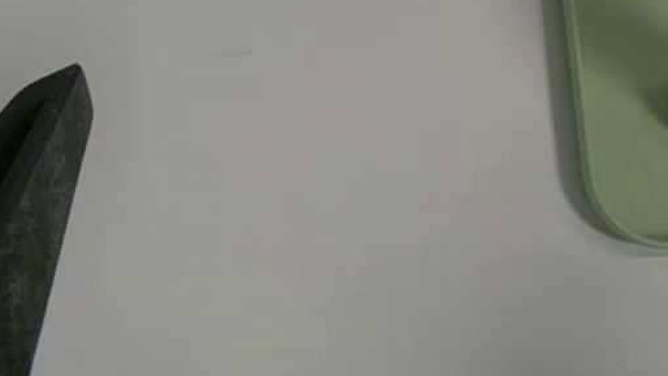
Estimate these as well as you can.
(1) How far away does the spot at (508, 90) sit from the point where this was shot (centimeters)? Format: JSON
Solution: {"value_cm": 37.7}
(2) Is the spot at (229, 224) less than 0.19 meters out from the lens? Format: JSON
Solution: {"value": false}
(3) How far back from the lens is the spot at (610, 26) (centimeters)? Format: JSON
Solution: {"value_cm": 38.9}
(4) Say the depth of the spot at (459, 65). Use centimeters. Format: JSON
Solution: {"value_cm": 37.5}
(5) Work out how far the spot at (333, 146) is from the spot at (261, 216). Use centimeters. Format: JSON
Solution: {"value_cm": 4.3}
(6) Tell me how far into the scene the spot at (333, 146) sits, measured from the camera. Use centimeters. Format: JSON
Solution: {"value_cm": 36.0}
